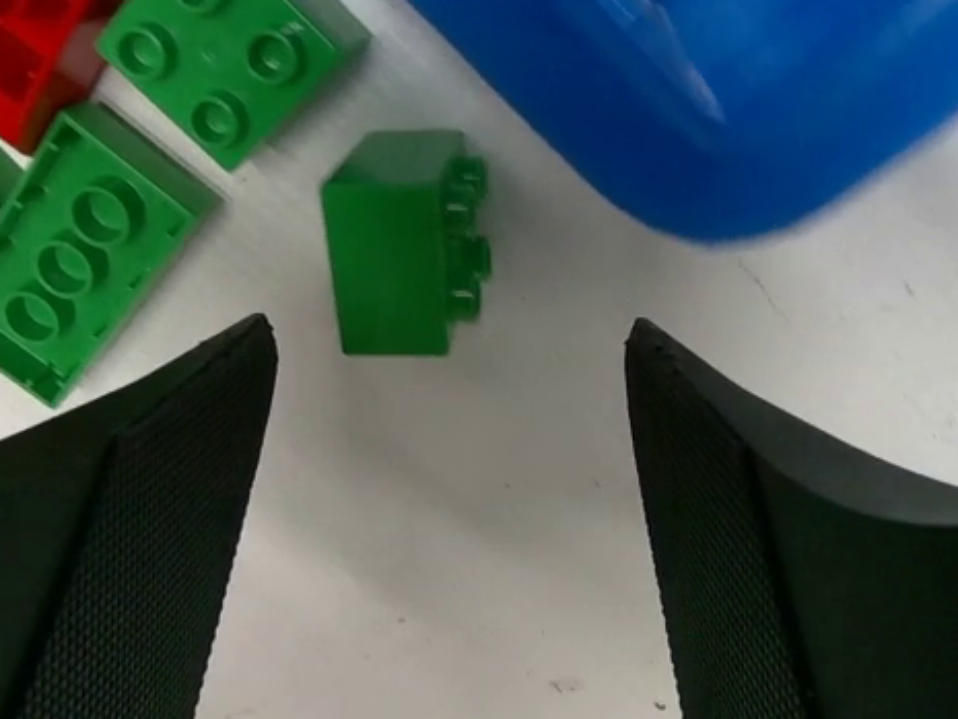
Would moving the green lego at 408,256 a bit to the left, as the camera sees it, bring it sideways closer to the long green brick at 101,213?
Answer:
yes
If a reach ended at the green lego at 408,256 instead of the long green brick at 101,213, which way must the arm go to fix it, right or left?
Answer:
left
